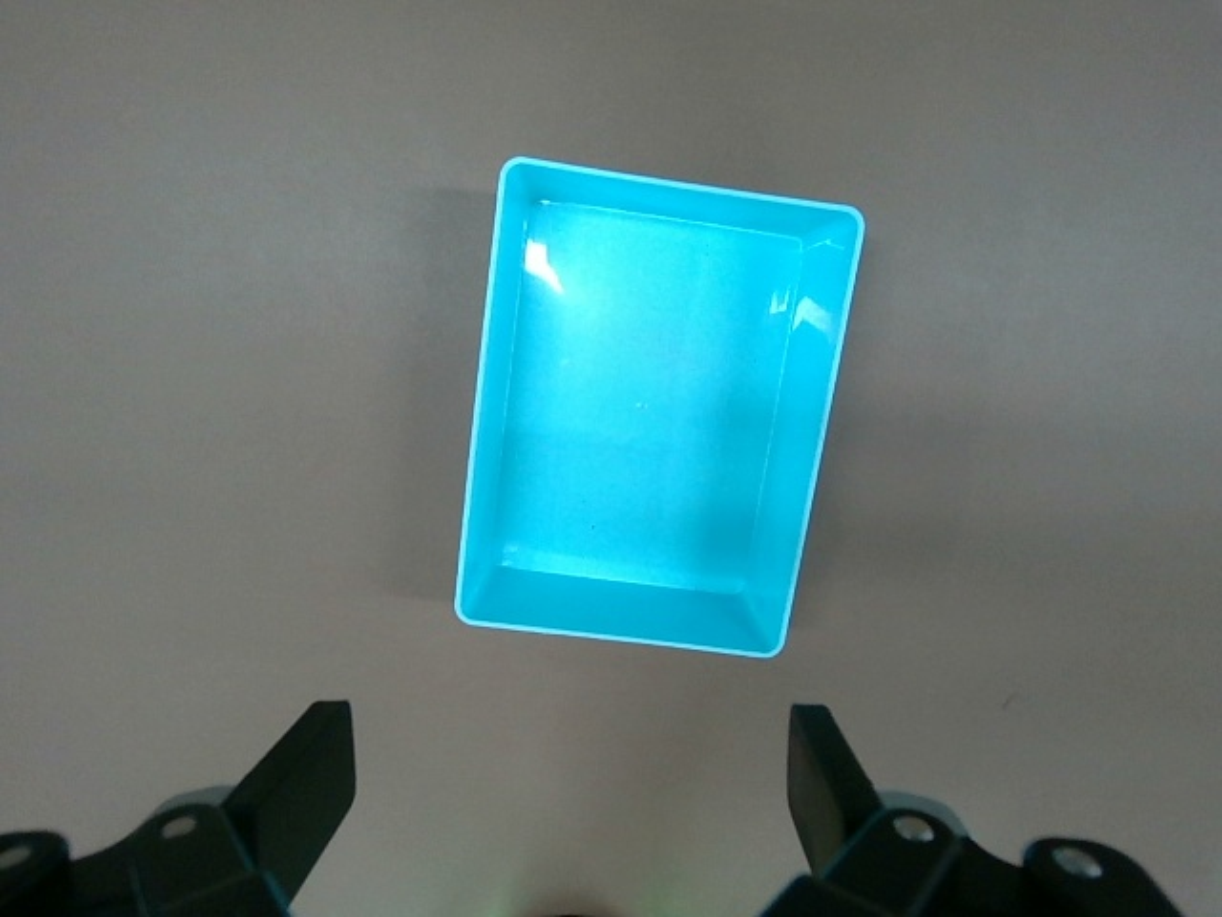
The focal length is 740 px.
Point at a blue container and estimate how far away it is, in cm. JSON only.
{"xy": [669, 316], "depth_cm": 59.4}
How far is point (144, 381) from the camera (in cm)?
58.7
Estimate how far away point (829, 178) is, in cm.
57.6
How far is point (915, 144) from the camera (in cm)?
57.4
